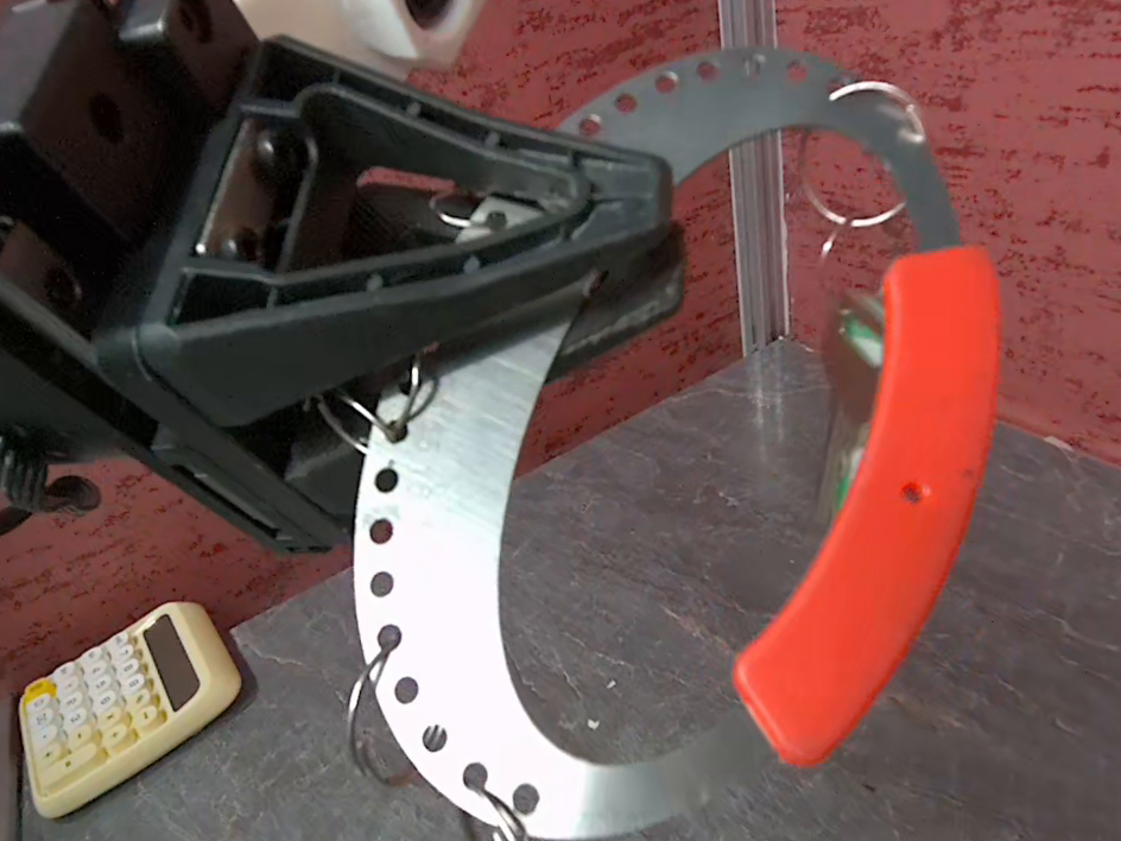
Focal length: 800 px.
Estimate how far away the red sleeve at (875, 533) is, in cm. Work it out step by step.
Actual span ≈ 7.5 cm
Edge pixels: (787, 763), (984, 253)
Apparent span = √((984 - 787)² + (763 - 253)²) = 547 px
Distance from the camera = focal length · actual span / apparent span = 800 · 7.5 / 547 = 11.0 cm
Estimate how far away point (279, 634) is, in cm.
58.7
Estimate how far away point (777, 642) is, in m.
0.11
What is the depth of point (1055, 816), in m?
0.37
